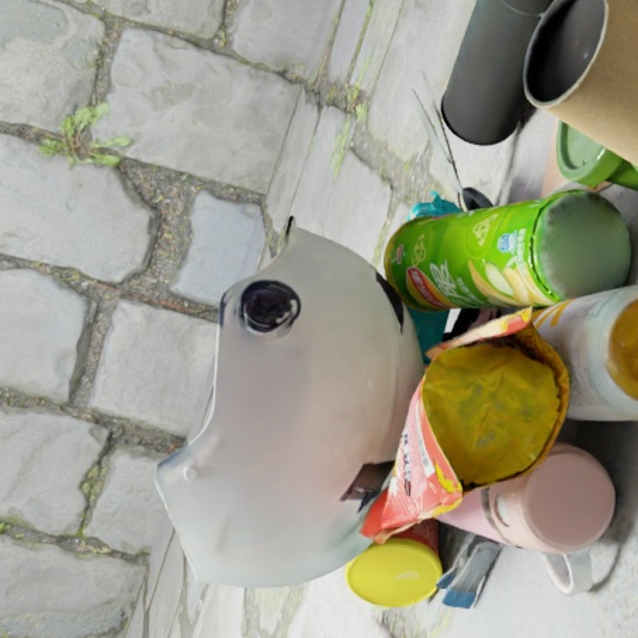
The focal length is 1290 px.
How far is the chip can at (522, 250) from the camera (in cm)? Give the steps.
Edge pixels: (385, 279), (630, 235)
Physical span parallel to the image plane: about 16.4 cm
Span in the image = sqrt((630 - 385)^2 + (279 - 235)^2) = 249 px
Depth = focal length * physical span / span in the image = 1290 * 16.4 / 249 = 85.0 cm
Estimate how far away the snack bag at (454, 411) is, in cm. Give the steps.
Edge pixels: (362, 526), (564, 421)
Physical span parallel to the image plane: about 12.7 cm
Span in the image = sqrt((564 - 362)^2 + (526 - 421)^2) = 228 px
Depth = focal length * physical span / span in the image = 1290 * 12.7 / 228 = 71.9 cm
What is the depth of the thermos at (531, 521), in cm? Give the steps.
Edge pixels: (440, 516), (593, 583)
Physical span parallel to the image plane: about 10.0 cm
Span in the image = sqrt((593 - 440)^2 + (583 - 516)^2) = 167 px
Depth = focal length * physical span / span in the image = 1290 * 10.0 / 167 = 77.2 cm
